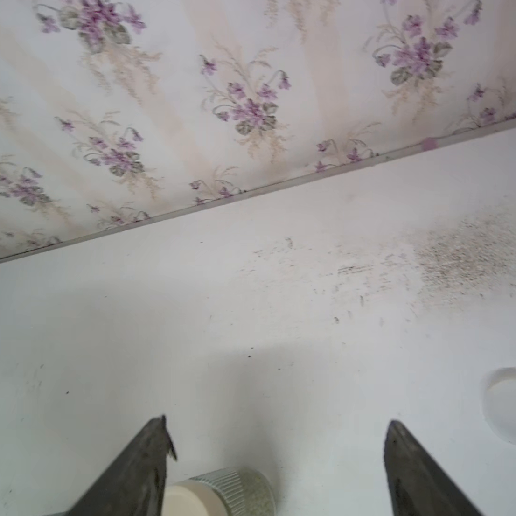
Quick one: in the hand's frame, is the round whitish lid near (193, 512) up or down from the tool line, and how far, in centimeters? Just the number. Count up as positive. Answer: -17.3
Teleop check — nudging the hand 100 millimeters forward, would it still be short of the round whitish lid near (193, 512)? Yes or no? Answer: no
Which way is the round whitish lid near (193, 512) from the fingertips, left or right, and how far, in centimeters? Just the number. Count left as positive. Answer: 6.0
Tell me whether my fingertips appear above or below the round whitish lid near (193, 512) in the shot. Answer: above
